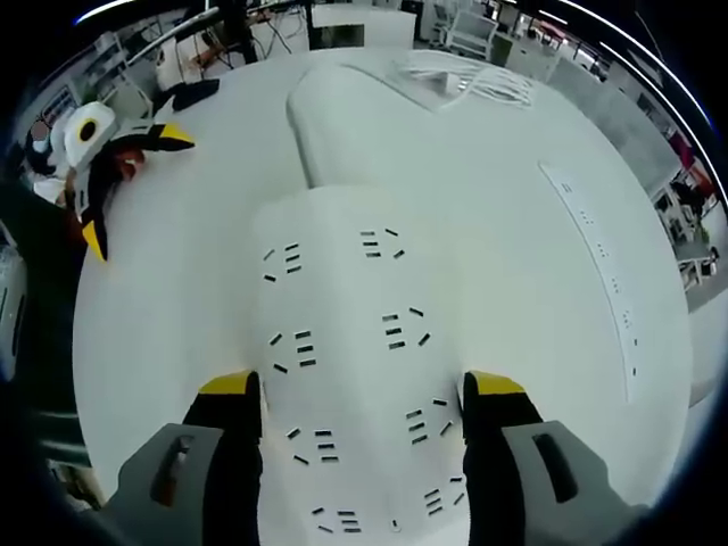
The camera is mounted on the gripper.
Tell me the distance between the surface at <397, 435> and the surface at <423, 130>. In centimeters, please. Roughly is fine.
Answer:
25cm.
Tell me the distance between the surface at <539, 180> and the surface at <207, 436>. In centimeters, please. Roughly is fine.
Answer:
32cm.
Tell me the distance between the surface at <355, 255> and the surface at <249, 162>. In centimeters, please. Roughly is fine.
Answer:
15cm.
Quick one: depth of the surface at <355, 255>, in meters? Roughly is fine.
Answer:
0.12m.
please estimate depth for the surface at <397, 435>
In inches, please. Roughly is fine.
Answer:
3in.
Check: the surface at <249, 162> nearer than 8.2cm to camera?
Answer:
No.
